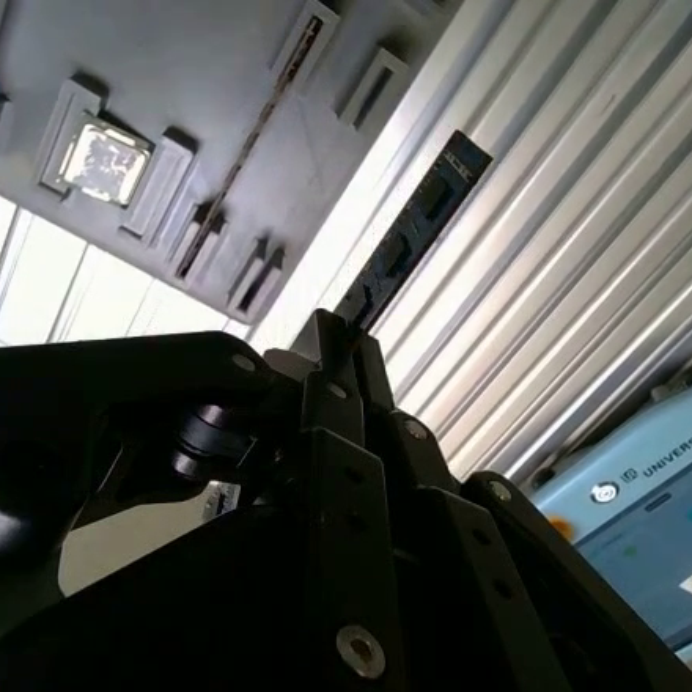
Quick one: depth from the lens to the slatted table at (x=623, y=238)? 13.2 inches
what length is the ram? 1.9 inches
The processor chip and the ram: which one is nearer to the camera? The ram
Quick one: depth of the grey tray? 11.5 inches
